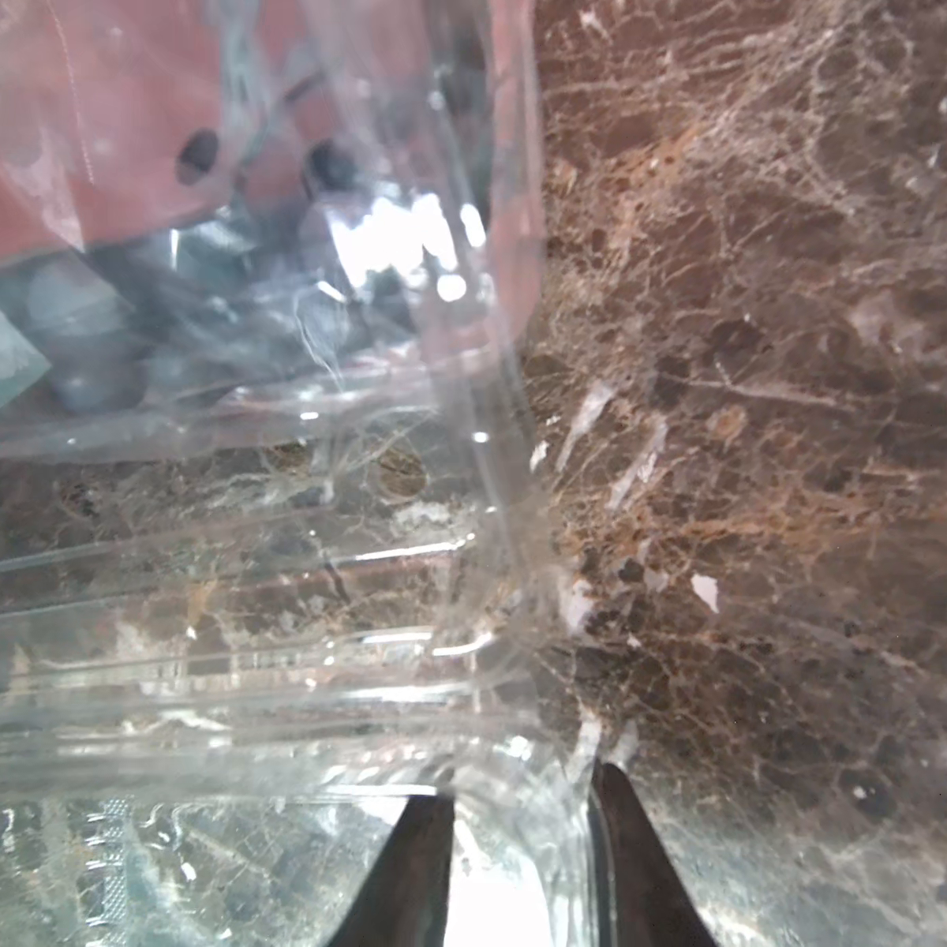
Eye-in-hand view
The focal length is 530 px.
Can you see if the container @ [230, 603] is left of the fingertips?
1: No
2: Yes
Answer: 2
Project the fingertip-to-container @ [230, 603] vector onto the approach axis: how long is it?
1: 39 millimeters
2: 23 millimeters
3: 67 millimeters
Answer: 3
